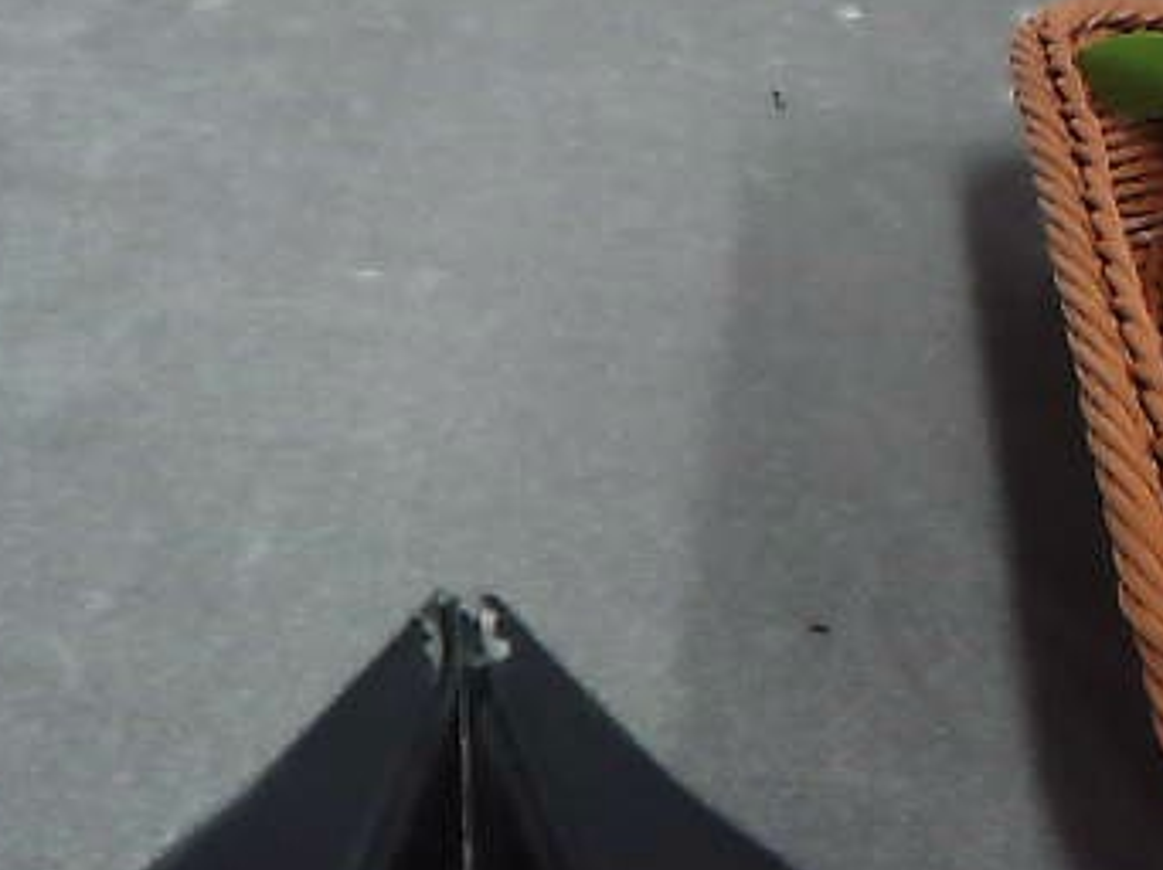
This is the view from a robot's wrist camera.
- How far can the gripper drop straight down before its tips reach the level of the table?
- 11.8 centimeters.
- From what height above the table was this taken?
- 21.0 centimeters.
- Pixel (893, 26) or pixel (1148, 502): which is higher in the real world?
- Pixel (1148, 502).
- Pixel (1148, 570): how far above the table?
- 6.2 centimeters.
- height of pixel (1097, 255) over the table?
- 6.2 centimeters.
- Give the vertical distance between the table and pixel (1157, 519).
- 6.4 centimeters.
